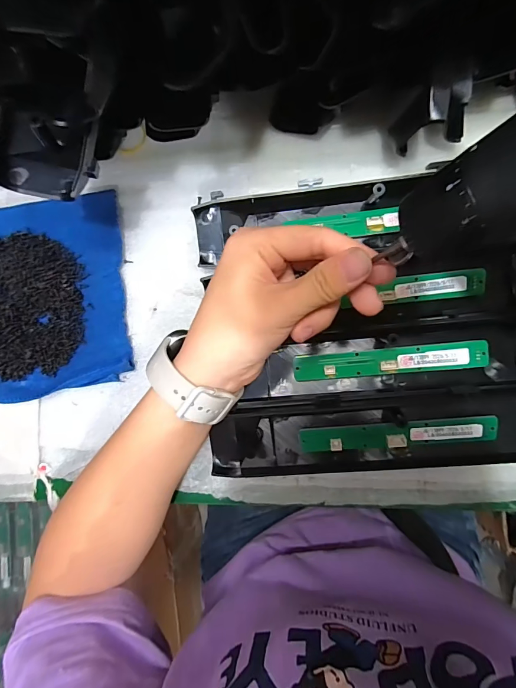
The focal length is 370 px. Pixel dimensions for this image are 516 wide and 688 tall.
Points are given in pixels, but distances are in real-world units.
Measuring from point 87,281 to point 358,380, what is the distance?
23.9cm

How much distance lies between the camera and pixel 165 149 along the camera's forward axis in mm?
323

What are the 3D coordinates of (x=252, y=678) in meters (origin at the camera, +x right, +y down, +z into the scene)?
(-0.003, 0.192, 0.212)

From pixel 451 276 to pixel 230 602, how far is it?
30.7cm

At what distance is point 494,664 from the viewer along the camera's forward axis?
20.7cm

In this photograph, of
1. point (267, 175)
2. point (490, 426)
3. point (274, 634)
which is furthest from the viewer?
point (267, 175)

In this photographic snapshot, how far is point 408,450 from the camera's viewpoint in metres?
0.271

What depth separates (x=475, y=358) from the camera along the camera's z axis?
0.884 ft

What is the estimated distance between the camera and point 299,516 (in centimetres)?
43.5

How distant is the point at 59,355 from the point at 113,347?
0.048 metres

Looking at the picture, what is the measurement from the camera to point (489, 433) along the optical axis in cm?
26.5

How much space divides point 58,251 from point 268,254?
21.5 centimetres

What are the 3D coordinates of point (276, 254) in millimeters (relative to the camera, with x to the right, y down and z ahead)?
(10, -48, 203)

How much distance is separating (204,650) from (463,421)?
240mm

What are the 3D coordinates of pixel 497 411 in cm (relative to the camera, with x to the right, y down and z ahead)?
(17.3, 4.9, 27.1)

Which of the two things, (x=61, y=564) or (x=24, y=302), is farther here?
(x=24, y=302)

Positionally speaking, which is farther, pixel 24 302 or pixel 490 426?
pixel 24 302

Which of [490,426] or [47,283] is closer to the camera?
[490,426]

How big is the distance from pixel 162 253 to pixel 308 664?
11.88 inches

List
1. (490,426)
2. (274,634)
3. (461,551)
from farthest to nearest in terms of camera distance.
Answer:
(461,551) → (490,426) → (274,634)

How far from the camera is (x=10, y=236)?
1.075 feet

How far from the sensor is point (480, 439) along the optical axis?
26.6 centimetres

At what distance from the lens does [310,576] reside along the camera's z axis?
313 millimetres
